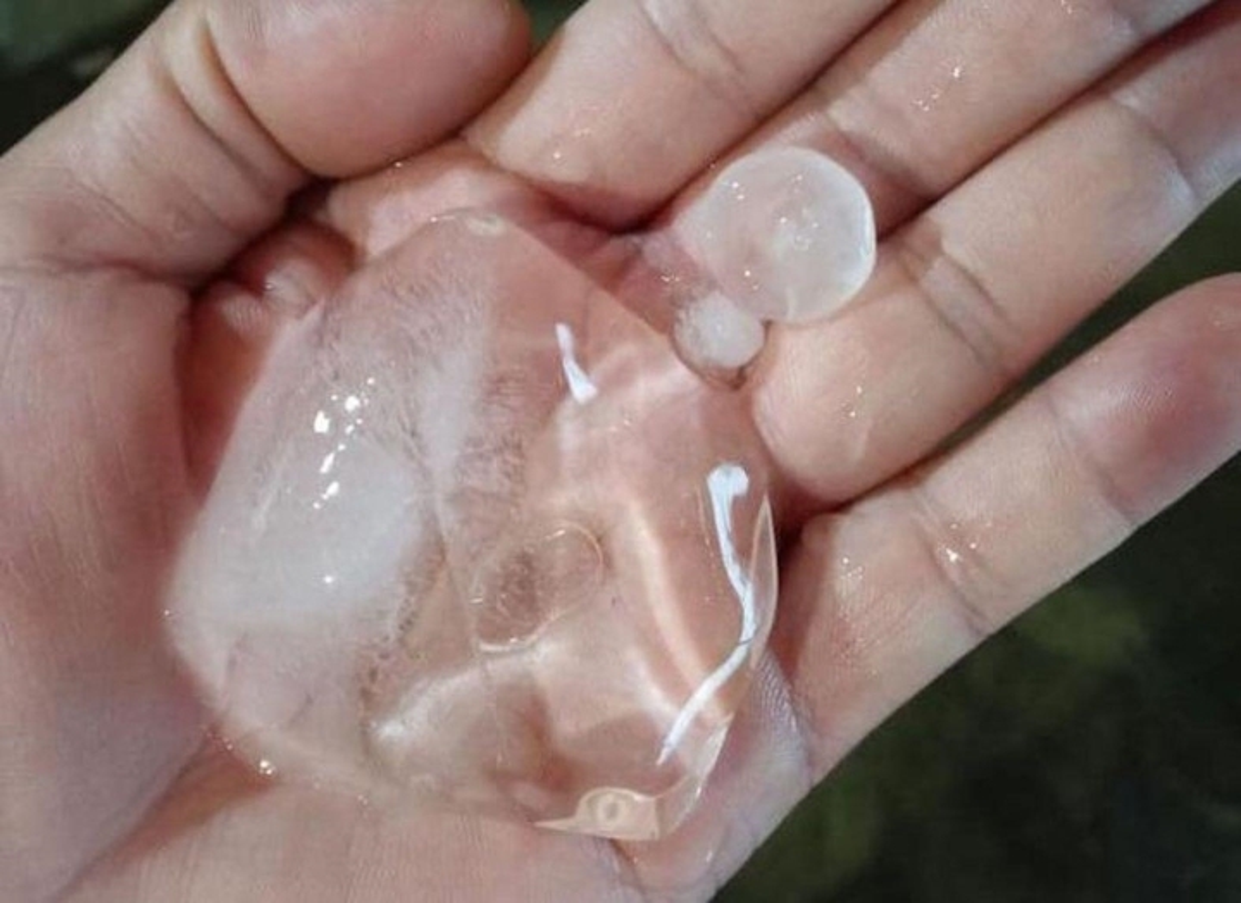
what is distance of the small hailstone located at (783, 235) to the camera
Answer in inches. 10.6in
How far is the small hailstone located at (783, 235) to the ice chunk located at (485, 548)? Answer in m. 0.044m
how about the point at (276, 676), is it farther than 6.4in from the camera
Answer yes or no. yes
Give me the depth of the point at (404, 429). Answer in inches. 10.5in
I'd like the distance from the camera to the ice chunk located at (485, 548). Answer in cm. 26.9cm
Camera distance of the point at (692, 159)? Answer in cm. 28.1cm
